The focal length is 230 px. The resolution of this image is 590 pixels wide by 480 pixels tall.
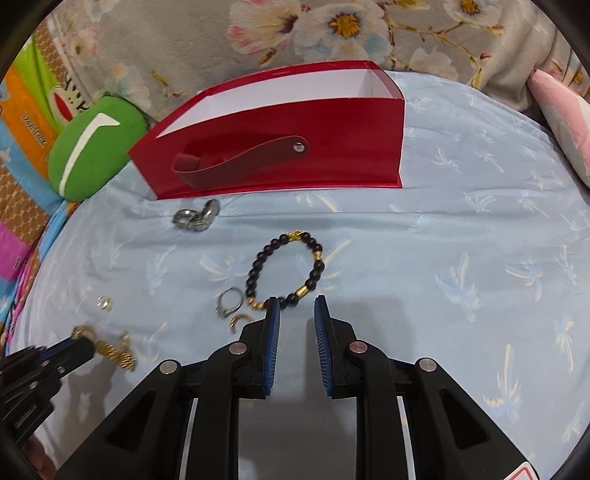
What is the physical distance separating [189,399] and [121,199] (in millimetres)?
424

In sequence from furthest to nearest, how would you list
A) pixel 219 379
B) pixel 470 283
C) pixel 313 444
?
1. pixel 470 283
2. pixel 313 444
3. pixel 219 379

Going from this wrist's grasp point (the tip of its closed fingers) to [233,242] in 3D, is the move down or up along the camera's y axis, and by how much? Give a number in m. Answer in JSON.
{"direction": "up", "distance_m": 0.042}

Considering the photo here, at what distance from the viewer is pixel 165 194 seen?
0.277 metres

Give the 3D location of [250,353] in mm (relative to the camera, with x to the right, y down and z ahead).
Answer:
(-17, 38, 76)

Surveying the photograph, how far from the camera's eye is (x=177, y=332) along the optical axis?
0.505 ft

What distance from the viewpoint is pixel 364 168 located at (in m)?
0.202

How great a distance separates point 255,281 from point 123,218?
0.280m

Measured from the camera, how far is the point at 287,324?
0.145 metres

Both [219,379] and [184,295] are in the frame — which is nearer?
[219,379]

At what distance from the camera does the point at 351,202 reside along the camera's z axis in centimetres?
20.1

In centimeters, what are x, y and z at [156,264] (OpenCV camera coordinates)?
(-14.4, 1.6, 20.3)

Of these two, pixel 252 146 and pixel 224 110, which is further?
pixel 224 110

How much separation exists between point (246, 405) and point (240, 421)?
0.012 m

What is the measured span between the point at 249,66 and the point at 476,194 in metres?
0.537

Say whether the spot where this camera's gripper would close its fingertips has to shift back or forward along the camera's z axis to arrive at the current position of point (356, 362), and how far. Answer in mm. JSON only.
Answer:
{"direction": "back", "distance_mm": 58}

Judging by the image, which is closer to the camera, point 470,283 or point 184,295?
point 470,283

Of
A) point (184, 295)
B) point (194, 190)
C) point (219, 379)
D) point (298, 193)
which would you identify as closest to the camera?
point (219, 379)

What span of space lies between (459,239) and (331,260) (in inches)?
4.36

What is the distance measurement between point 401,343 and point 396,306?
26 mm

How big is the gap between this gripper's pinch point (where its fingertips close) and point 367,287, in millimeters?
52

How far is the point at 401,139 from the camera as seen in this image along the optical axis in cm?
16.9

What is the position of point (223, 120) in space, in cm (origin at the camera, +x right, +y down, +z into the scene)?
(-6.8, -11.8, 18.0)

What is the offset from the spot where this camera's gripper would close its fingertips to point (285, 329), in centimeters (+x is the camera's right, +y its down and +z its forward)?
(-0.8, 1.6, 1.4)

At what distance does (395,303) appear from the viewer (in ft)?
0.453

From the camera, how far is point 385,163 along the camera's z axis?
7.61 inches

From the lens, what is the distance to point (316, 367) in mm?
124
